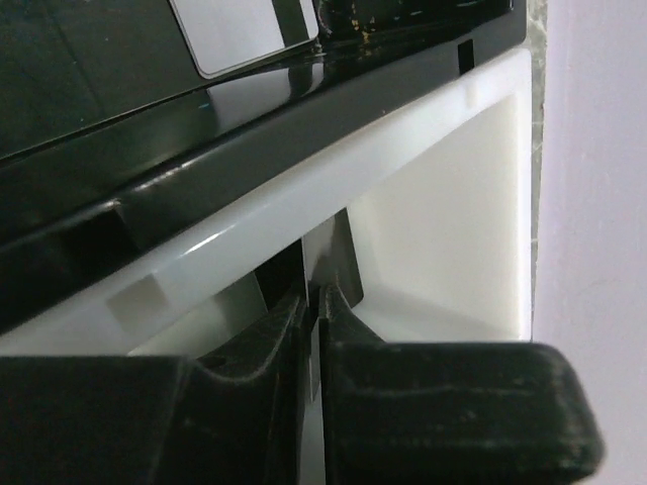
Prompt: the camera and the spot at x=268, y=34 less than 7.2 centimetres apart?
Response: no

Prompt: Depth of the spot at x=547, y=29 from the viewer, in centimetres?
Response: ~30.0 centimetres

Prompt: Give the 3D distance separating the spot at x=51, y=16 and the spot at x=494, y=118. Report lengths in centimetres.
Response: ~12.2 centimetres

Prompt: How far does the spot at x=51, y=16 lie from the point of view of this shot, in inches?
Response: ~3.8 inches

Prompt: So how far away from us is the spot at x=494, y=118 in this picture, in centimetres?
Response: ~11.9 centimetres

